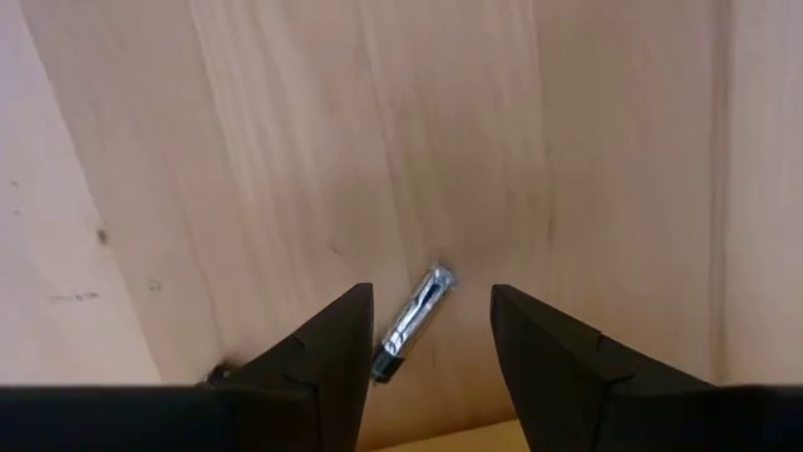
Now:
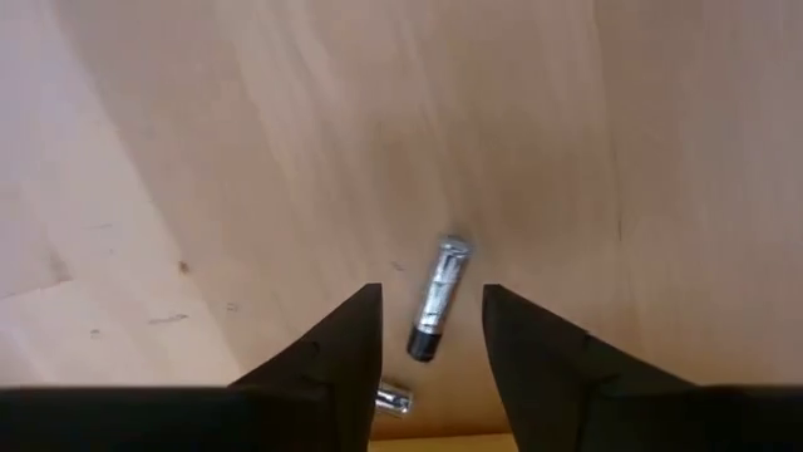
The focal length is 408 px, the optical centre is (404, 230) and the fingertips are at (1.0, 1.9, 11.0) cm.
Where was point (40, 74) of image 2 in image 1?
out of view
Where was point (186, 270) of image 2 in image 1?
[105, 241]
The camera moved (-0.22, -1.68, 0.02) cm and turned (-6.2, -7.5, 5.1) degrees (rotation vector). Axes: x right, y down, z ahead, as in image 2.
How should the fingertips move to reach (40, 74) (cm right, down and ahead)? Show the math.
In image 1: out of view, so can't triangulate
Depth by eye ≈ 11.9 cm
Right of the camera ≈ -10.8 cm
Down from the camera ≈ -4.6 cm
Offset = (right, down, depth) - fingertips = (-10.8, -4.6, 11.9) - (1.0, 1.9, 11.0) = (-11.8, -6.5, 0.9) cm
Is that point where the fingertips would close? no
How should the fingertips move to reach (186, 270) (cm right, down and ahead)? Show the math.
In image 1: (105, 241)
Lens distortion: small
With the camera's turn undone = (105, 241) rotated by (6.2, 7.5, -5.1) degrees = (180, 220)
Parallax in y = 220 - 270 = -50 px
Pixels from centre = 220 - 230 = -10 px
Depth = (focal length · move down - pixels from centre · move ahead) / parallax = (408 · (-1.68) - (-10) · 0.02) / (-50) = (-685.44 - (-0.2)) / (-50) = -685.24 / (-50) = 13.7 cm
Right of the camera = (x - centre x) · depth / focal length = (186 - 404) · 13.7 / 408 = -7.3 cm
Down from the camera = (y - centre y) · depth / focal length = (270 - 230) · 13.7 / 408 = 1.3 cm
Offset = (right, down, depth) - fingertips = (-7.3, 1.3, 13.7) - (1.0, 1.9, 11.0) = (-8.3, -0.6, 2.7) cm
Is that point where the fingertips would close? no
